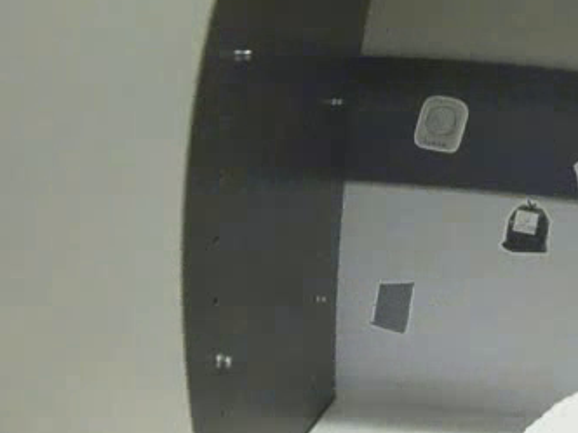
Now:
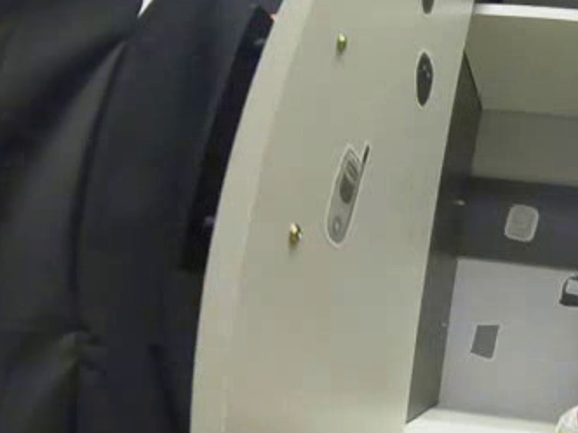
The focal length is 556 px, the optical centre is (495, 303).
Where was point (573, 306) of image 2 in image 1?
[525, 252]
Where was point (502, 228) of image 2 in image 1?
[410, 134]
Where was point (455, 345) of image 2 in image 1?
[349, 315]
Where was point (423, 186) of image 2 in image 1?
[128, 117]
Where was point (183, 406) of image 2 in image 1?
hidden
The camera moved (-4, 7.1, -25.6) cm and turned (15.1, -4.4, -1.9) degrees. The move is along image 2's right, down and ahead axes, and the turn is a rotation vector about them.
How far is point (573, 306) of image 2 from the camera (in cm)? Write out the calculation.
Match in image 1: (525, 252)
Lens distortion: too large to triangulate
Estimated depth ≈ 69.8 cm
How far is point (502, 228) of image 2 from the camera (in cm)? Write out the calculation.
Match in image 1: (410, 134)
Lens distortion: too large to triangulate
Estimated depth ≈ 70.3 cm
